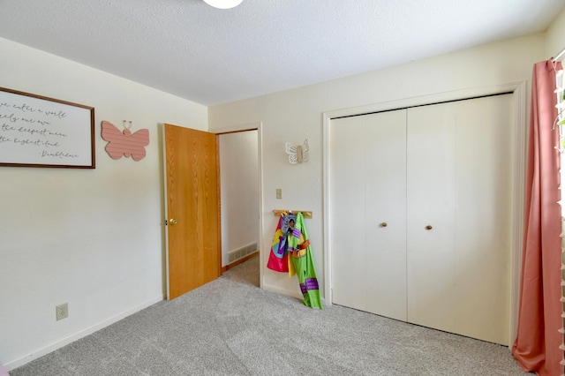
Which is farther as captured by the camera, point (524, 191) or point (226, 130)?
point (226, 130)

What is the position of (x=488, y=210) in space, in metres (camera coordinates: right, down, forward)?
(1.55, 0.17, 1.86)

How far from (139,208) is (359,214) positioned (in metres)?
2.17

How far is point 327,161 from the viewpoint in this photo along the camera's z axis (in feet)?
8.00

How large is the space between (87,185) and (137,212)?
488 millimetres

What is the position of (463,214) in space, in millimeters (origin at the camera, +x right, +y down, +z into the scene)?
(1418, 204, 1930)

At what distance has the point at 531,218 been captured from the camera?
1.56 meters

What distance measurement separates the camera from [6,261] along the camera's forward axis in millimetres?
1686

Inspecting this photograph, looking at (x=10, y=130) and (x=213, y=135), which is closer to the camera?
(x=10, y=130)

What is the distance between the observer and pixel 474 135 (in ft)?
6.16

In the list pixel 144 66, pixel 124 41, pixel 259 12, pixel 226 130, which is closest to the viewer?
pixel 259 12

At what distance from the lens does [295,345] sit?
1.89m

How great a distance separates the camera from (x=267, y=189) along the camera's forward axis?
9.32 ft

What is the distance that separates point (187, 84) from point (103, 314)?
7.47 ft

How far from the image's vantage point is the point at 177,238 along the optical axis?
269 cm

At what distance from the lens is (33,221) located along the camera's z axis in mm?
1799

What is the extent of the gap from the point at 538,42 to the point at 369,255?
6.45 feet

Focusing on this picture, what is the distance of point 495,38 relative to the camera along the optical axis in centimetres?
173

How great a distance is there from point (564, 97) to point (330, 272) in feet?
6.72

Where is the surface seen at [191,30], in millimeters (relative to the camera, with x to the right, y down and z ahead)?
(-591, -1020, 1598)

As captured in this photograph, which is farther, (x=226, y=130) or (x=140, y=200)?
(x=226, y=130)

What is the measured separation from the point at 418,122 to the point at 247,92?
174 centimetres

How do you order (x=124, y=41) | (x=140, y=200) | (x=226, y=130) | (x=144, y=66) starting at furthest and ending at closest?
(x=226, y=130), (x=140, y=200), (x=144, y=66), (x=124, y=41)
